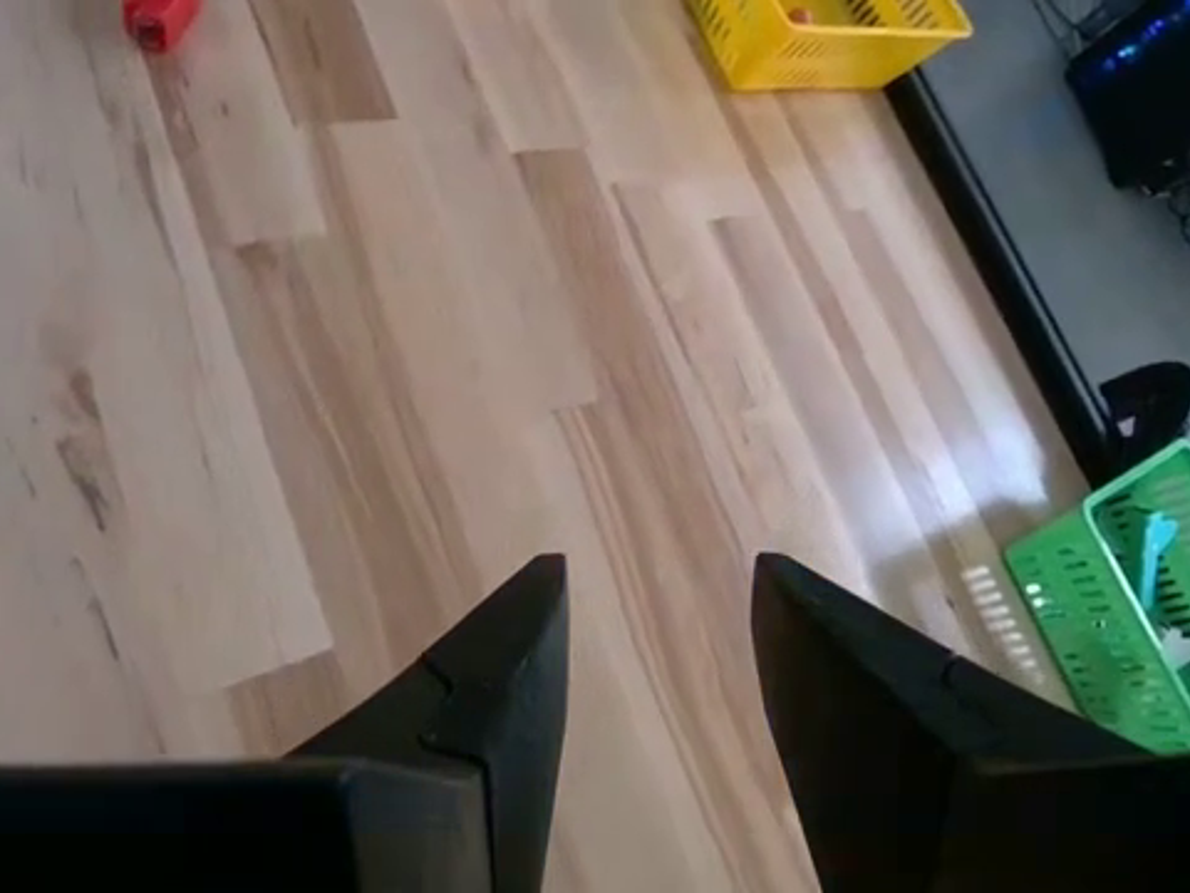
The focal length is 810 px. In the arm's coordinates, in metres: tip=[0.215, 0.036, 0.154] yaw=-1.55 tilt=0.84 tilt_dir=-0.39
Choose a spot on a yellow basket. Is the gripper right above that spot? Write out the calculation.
Yellow basket: pixel (863, 38)
Where the gripper would land: (410, 694)
Gap right in the image: about 0.196 m
Gap up in the image: about 0.328 m
Image right, in the arm's axes = (cos(yaw), sin(yaw)) = (cos(-1.55), sin(-1.55)) = (0.021, -1.000)
Image up, in the arm's axes = (-sin(yaw), cos(yaw)) = (1.000, 0.021)
Move = gap right * image right + gap up * image up = 0.196 * (0.021, -1.000) + 0.328 * (1.000, 0.021) = (0.332, -0.189) m
Goal = tip + move = (0.215, 0.036) + (0.332, -0.189) = (0.547, -0.153) m
Distance to move = sqrt(0.332^2 + (-0.189)^2) = 0.382 m
Lined up (within 0.02 m)? 0.382 >= 0.02, so no
